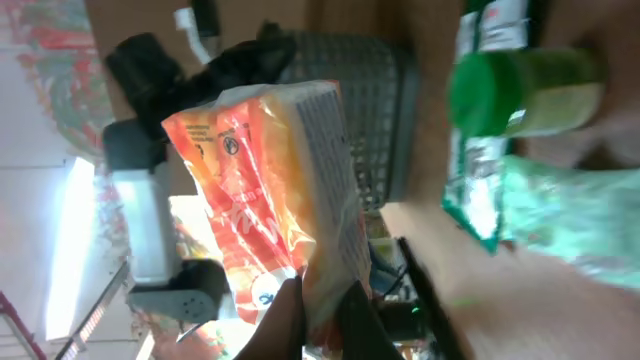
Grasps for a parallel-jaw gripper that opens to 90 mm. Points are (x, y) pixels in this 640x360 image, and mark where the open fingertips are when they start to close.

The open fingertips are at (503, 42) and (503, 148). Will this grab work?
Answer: Yes

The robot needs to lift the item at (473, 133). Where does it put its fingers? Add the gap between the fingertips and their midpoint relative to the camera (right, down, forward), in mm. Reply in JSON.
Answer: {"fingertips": [[499, 149], [509, 34]], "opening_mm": 88, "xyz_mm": [148, -67, 255]}

